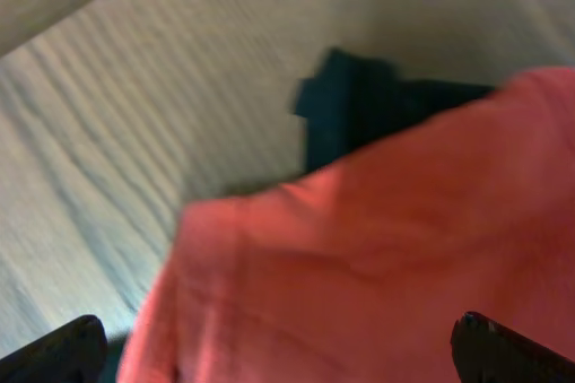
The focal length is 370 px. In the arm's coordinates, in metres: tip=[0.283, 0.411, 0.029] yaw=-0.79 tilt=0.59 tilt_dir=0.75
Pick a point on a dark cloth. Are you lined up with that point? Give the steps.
Dark cloth: pixel (359, 103)
Spot straight below the gripper: (275, 310)
Offset right in the image ≈ 0.031 m
Offset up in the image ≈ 0.079 m
Image right, in the arm's axes = (cos(yaw), sin(yaw)) = (cos(-0.79), sin(-0.79)) = (0.704, -0.710)
Image up, in the arm's axes = (-sin(yaw), cos(yaw)) = (0.710, 0.704)
Move = offset right × image right + offset up × image up = 0.031 × (0.704, -0.710) + 0.079 × (0.710, 0.704) = (0.078, 0.034) m
Target = tip + move = (0.283, 0.411) + (0.078, 0.034) = (0.361, 0.445) m
Length of the move = √(0.078² + 0.034²) = 0.085 m
Lined up (within 0.02 m)? 0.085 ≥ 0.02, so no
